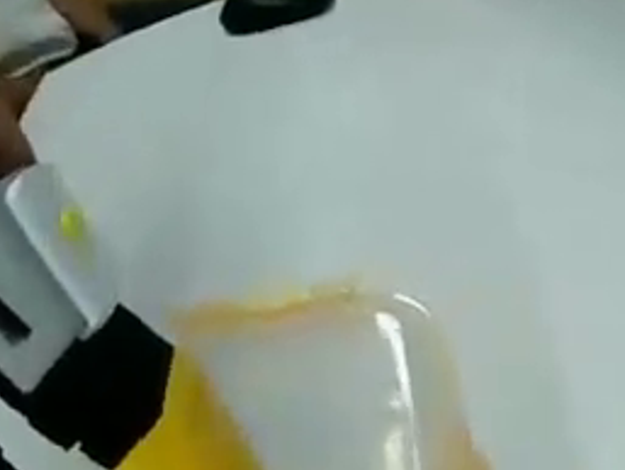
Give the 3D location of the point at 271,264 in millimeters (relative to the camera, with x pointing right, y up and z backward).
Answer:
(-21, -15, -264)

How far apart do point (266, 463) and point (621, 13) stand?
406mm

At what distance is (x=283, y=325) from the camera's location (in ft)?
0.791

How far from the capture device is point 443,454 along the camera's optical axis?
0.186 m

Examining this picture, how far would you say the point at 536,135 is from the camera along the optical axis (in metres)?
0.272

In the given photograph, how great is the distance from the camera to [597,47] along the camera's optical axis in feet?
1.014

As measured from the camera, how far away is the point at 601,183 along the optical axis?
0.788 ft

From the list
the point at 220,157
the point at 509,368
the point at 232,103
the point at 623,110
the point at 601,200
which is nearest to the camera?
the point at 509,368

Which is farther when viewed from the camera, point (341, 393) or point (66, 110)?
point (66, 110)

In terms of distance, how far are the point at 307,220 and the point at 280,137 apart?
7.5 cm

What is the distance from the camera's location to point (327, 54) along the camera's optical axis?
1.218 ft

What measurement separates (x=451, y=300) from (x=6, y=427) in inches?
10.43

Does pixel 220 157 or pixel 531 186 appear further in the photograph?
pixel 220 157

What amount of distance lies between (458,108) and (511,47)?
80mm

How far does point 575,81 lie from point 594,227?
0.121 metres

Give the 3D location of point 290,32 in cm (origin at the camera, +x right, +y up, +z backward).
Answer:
(-2.2, 16.9, -40.7)

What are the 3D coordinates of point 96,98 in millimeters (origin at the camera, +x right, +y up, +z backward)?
(-204, 130, -440)

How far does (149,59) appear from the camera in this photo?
452 mm

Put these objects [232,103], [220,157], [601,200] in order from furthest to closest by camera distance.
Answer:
[232,103]
[220,157]
[601,200]

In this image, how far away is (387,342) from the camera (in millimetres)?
222

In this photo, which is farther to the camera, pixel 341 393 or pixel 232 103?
pixel 232 103

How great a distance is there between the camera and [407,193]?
0.270 meters

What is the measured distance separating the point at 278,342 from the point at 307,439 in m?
0.050
